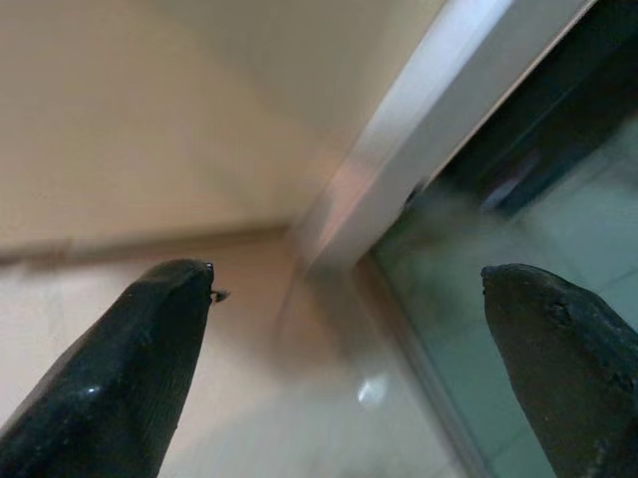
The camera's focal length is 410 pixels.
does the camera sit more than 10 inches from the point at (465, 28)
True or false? true
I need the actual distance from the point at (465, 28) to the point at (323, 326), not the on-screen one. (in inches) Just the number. 23.2
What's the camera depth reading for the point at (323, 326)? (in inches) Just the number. 32.9
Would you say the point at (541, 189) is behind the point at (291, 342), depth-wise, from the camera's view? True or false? true
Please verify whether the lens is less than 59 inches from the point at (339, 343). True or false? true
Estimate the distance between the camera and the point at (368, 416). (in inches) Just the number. 31.1
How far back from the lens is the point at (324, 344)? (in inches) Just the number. 32.3
